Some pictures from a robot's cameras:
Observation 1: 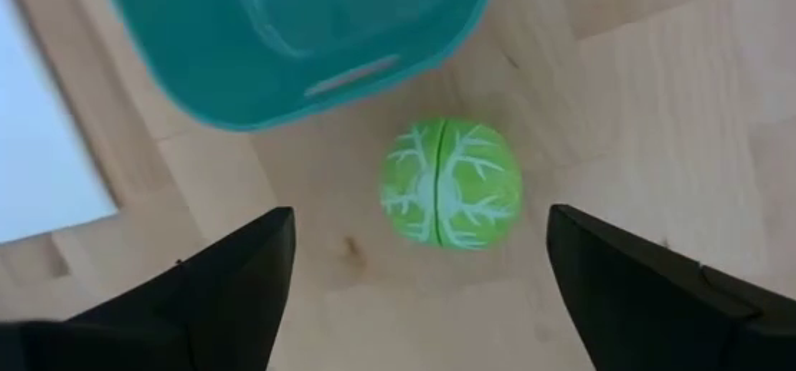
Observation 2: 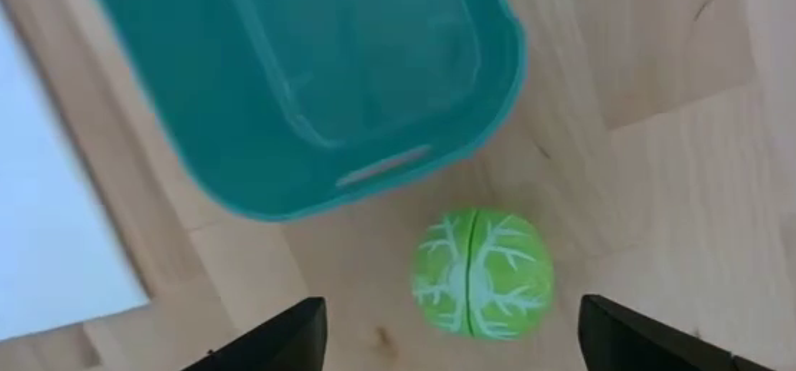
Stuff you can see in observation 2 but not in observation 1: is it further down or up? Up
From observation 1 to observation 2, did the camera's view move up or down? Up
